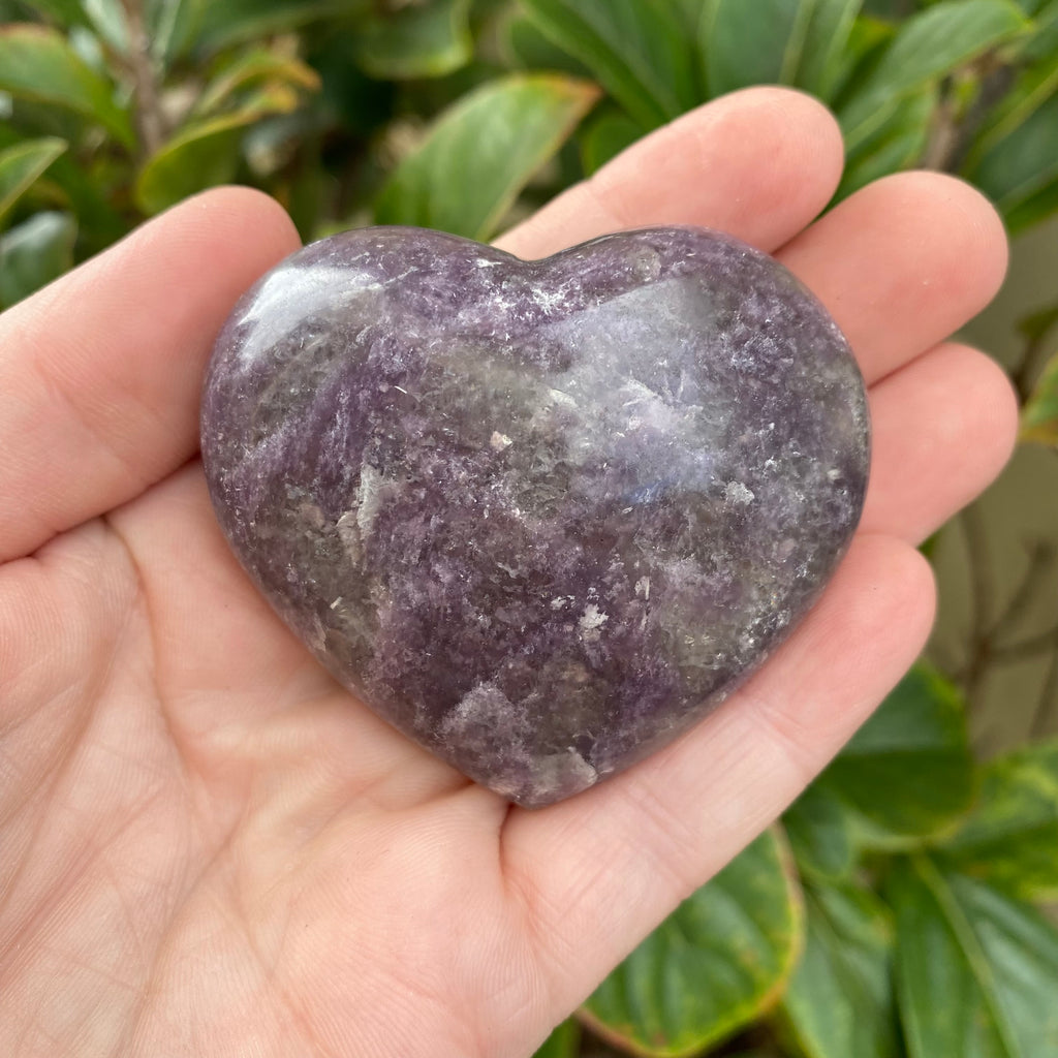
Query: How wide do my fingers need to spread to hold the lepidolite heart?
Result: My estimate is 3.1 in.
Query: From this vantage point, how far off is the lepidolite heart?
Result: That's 7.2 in.
